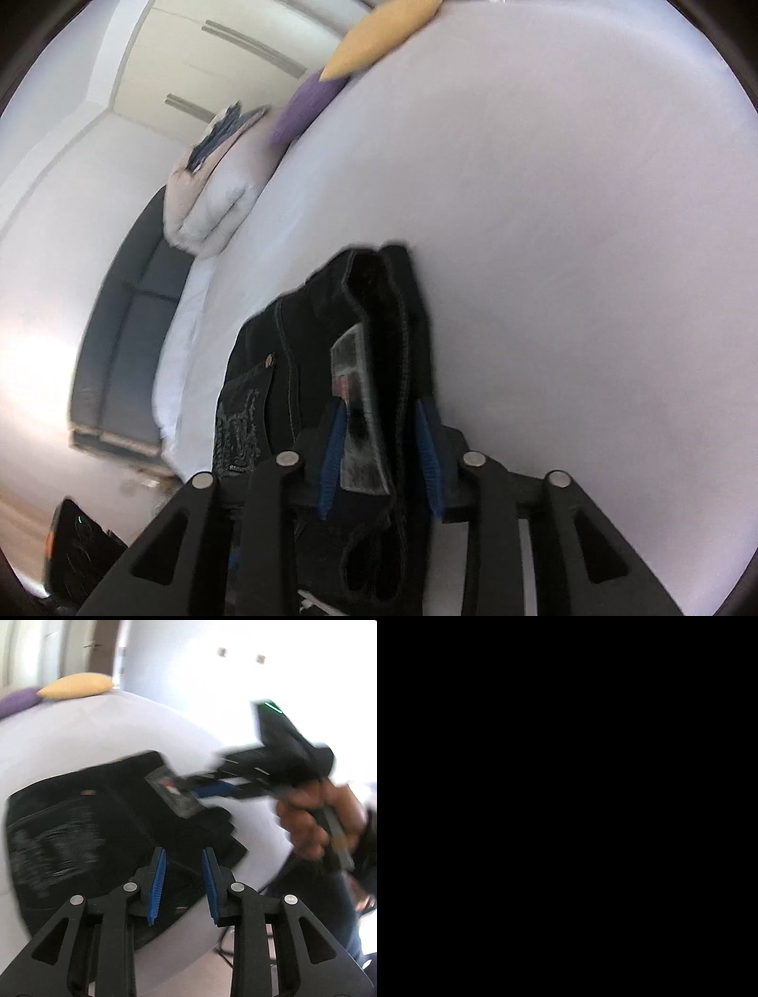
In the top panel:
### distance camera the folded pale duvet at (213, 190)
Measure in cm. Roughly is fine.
Approximately 87 centimetres

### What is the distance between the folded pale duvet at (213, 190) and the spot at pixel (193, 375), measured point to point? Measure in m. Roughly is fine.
Approximately 0.67 metres

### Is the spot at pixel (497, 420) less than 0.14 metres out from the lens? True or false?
True

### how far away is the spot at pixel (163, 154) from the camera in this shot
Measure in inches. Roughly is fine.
Approximately 65 inches

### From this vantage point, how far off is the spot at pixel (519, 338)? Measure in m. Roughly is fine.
Approximately 0.11 metres

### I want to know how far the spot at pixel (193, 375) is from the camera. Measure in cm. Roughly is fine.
Approximately 82 centimetres

